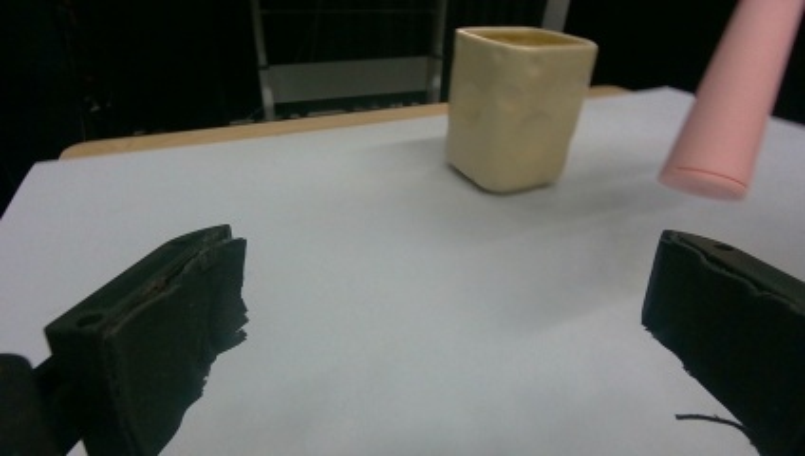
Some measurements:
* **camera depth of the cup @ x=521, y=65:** 27 cm
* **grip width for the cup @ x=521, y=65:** 10 cm
